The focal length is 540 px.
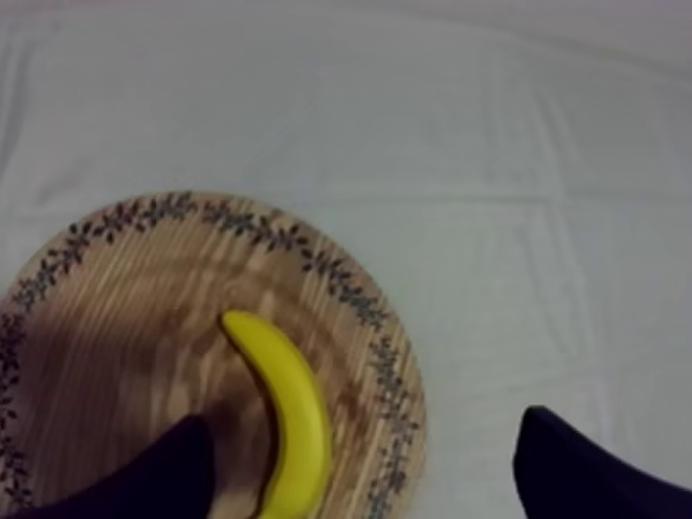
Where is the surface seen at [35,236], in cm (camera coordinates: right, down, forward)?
(-24.3, -1.8, 36.7)

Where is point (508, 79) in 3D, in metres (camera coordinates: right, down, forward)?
(0.175, -0.195, 0.536)

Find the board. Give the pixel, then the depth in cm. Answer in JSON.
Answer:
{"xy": [98, 345], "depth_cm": 35.5}

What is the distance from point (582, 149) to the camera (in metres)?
0.534

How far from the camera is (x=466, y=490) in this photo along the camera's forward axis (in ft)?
1.279

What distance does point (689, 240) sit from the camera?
545 mm

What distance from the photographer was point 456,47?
0.529 m

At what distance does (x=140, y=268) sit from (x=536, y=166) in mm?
382

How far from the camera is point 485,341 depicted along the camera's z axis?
1.424 feet

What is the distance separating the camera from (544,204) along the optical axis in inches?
19.51

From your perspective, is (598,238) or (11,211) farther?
(598,238)

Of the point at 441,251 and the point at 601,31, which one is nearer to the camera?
the point at 441,251

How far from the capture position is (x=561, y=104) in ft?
1.792

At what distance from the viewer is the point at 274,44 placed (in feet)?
1.560

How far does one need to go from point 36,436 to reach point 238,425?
0.151 meters

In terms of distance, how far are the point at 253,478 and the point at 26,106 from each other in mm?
364

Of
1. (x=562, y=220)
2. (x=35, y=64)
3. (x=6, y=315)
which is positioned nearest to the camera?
(x=6, y=315)

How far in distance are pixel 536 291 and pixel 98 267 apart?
36.9cm
